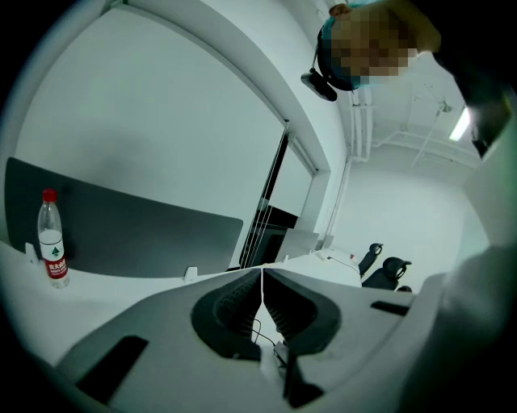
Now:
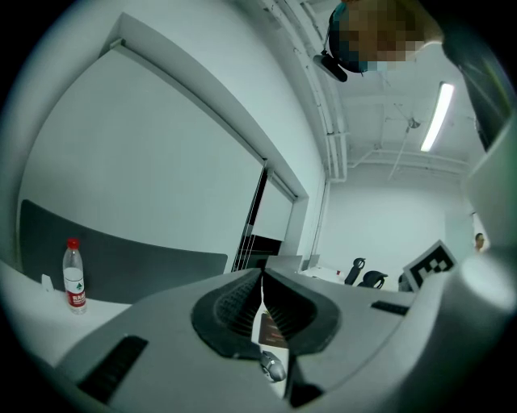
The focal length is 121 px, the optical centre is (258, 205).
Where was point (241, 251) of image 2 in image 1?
[256, 223]
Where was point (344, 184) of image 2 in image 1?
[366, 164]
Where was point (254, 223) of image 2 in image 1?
[270, 194]
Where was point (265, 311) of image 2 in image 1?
hidden
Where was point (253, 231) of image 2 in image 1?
[269, 203]
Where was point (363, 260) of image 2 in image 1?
[380, 245]
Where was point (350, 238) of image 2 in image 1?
[368, 222]
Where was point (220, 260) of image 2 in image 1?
[234, 227]
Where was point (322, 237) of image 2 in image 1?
[338, 218]
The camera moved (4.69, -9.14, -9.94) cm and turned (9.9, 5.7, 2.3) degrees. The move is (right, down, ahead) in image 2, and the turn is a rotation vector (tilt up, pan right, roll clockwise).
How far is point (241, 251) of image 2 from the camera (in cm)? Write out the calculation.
Match in image 1: (256, 223)
Lens distortion: small
With the camera's turn undone = (256, 223) rotated by (-9.9, -5.7, -2.3) degrees = (245, 246)
Shift in y = 246 - 251 = -5 px, too small to triangulate
Depth ≈ 97.6 cm
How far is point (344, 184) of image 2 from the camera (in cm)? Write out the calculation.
Match in image 1: (366, 164)
Lens distortion: too large to triangulate
Depth ≈ 244.2 cm
